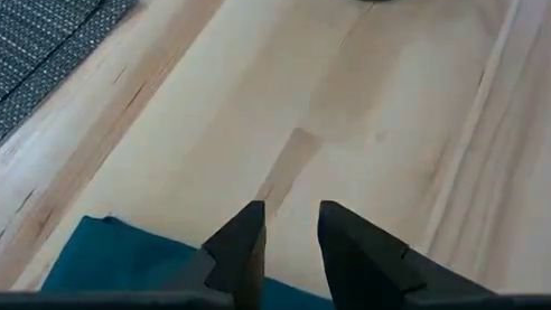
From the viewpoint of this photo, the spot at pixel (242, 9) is 0.264 m away.
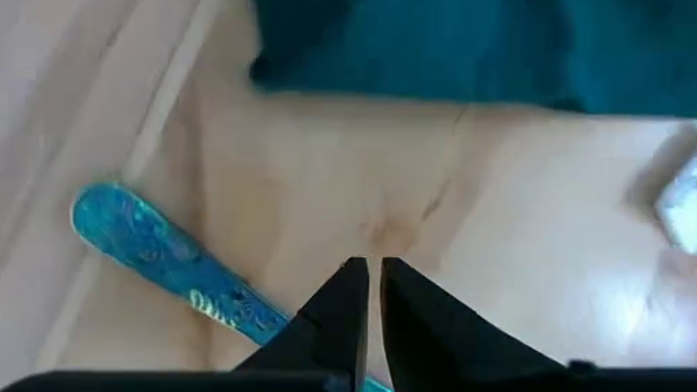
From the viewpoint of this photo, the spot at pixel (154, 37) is 0.140 m away.
